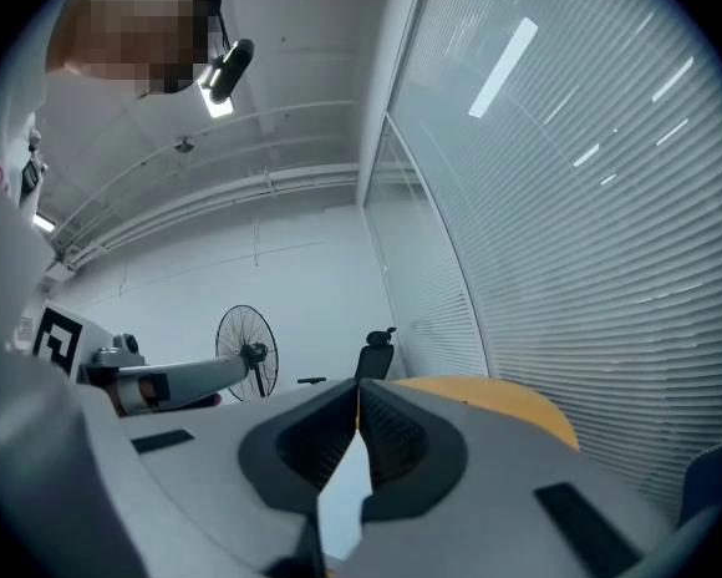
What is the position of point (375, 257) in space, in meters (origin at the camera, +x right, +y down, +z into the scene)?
(0.168, -0.371, 2.161)

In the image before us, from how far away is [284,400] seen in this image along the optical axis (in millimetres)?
77

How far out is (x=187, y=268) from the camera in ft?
6.34

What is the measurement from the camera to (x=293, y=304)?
6.451 ft

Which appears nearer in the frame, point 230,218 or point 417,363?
point 417,363

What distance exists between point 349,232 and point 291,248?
0.73 meters

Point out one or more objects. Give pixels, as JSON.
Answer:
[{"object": "folder", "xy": [344, 490]}]

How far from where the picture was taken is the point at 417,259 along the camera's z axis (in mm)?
1187

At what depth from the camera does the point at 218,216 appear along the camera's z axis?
7.139ft

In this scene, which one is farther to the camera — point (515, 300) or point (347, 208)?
point (347, 208)

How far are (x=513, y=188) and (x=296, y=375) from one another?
84.00 inches

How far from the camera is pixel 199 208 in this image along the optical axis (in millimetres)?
1677

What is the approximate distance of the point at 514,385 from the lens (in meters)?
0.52

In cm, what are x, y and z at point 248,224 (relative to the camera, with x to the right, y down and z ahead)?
(-148.8, -84.2, 218.2)

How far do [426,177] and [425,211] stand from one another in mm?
184

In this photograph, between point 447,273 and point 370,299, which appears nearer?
point 447,273

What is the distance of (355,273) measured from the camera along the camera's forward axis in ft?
6.91

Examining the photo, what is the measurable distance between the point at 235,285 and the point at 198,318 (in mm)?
624
